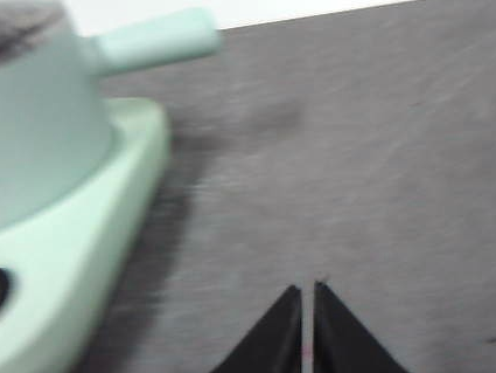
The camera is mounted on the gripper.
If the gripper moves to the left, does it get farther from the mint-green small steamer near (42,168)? no
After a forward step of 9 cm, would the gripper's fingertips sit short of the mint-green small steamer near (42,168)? yes
